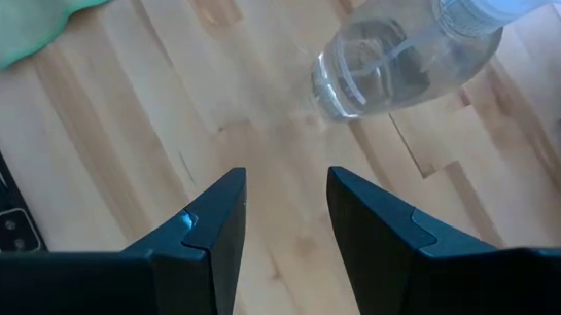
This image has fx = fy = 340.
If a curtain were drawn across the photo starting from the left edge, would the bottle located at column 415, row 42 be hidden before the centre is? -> No.
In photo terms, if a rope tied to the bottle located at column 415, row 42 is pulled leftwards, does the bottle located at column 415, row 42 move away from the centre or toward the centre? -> Toward the centre.
